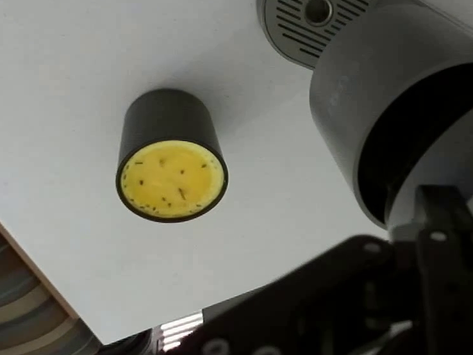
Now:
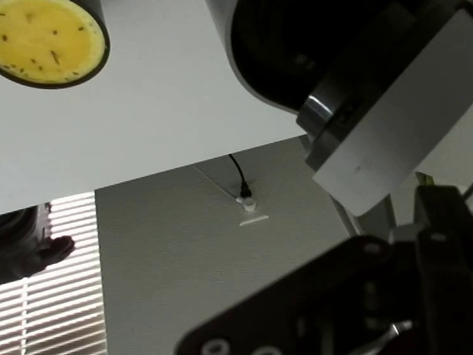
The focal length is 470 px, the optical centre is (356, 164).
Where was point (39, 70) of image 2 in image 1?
[168, 207]
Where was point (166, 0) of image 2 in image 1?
[271, 126]
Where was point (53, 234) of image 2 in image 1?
[165, 345]
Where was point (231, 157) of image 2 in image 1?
hidden
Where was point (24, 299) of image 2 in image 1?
out of view
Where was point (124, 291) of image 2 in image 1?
out of view
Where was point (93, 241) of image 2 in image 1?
hidden
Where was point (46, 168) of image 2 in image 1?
[167, 290]
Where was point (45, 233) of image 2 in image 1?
[159, 345]
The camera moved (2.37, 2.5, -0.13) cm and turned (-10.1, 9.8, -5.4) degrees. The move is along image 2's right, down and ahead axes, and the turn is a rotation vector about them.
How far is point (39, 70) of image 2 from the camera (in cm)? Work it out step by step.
In image 1: (168, 207)
Lens distortion: small
Corrected for the turn = (168, 207) rotated by (10.1, -9.8, 5.4) degrees = (67, 100)
Parallax in y = 100 − 70 = 30 px
Pixels from centre = 100 − 164 = -64 px
Depth = (focal length × move down − pixels from centre × move ahead) ÷ parallax = (470 × 2.5 − (-64) × (-0.13)) ÷ 30 = (1175 − 8.32) ÷ 30 = 1166.68 ÷ 30 = 38.9 cm
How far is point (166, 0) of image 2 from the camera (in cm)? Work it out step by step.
In image 1: (271, 126)
Lens distortion: small
Corrected for the turn = (271, 126) rotated by (10.1, -9.8, 5.4) degrees = (188, 24)
Parallax in y = 24 − 0 = 24 px
Pixels from centre = 24 − 164 = -140 px
Depth = (focal length × move down − pixels from centre × move ahead) ÷ parallax = (470 × 2.5 − (-140) × (-0.13)) ÷ 24 = (1175 − 18.2) ÷ 24 = 1156.8 ÷ 24 = 48.2 cm
